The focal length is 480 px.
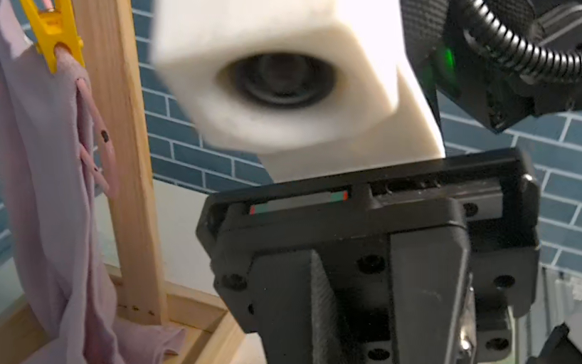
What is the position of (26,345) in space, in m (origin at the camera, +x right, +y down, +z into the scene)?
(-0.282, 0.170, 0.566)

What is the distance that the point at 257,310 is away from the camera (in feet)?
0.420

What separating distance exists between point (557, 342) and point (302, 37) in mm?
506

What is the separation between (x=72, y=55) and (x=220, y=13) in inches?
8.95

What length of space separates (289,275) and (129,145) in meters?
0.389

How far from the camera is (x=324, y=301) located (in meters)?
0.125

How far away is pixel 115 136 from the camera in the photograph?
48.3cm

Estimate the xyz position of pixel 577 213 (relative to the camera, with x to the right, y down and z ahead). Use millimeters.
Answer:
(460, 48, 698)

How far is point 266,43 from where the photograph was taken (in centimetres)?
6.4

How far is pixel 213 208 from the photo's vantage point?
154 mm

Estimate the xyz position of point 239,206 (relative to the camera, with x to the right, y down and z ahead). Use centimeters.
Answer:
(-1.4, 0.8, 14.8)

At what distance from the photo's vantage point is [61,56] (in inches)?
10.44

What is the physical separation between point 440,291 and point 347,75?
0.062m

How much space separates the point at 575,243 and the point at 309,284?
762 millimetres

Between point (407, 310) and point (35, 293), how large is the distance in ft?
1.736

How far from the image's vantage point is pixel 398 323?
10.9 cm

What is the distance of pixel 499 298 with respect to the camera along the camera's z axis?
0.131m

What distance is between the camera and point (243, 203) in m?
0.149
